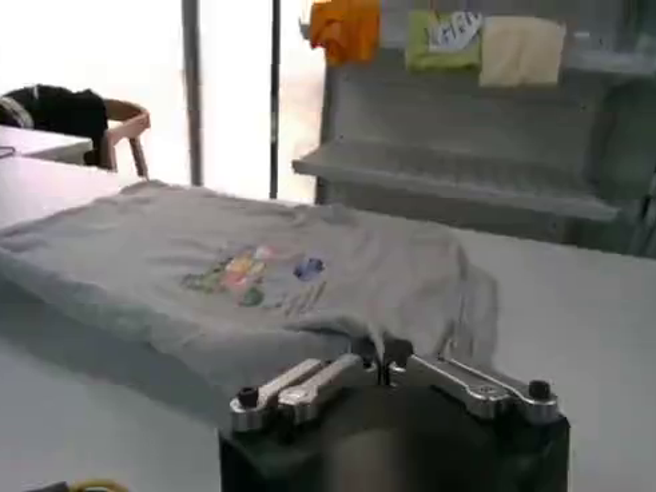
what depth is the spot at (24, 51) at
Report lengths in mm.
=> It's about 2250 millimeters away.
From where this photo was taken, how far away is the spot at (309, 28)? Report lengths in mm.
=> Roughly 1190 millimeters from the viewpoint.
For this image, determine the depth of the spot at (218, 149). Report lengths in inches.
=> The spot at (218, 149) sits about 81.1 inches away.
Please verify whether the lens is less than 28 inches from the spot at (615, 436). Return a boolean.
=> true
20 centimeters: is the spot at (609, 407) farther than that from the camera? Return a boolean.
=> true
